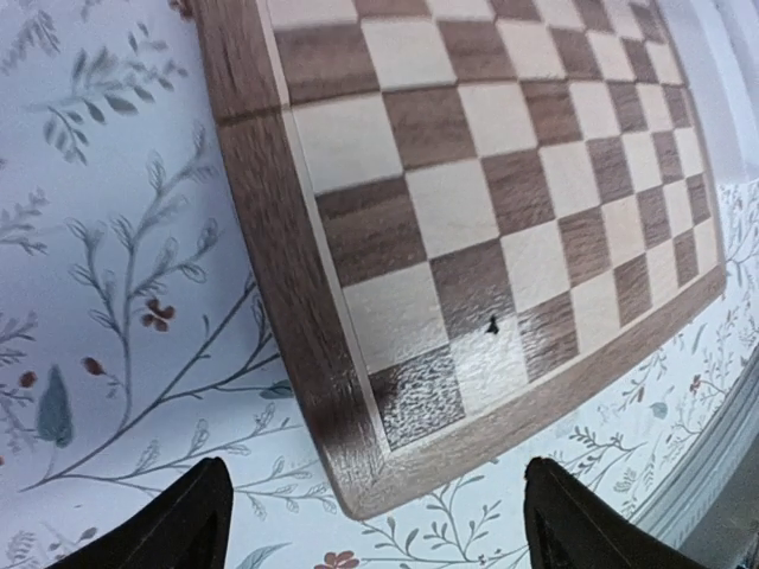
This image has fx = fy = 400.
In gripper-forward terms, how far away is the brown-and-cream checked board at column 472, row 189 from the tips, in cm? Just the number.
7.6
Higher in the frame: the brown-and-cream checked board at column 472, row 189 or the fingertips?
the brown-and-cream checked board at column 472, row 189
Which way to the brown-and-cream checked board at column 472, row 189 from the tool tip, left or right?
right
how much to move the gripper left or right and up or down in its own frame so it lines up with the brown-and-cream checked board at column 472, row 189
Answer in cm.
3.3 to the right, then 5.6 up
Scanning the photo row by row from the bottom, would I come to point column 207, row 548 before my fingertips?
yes
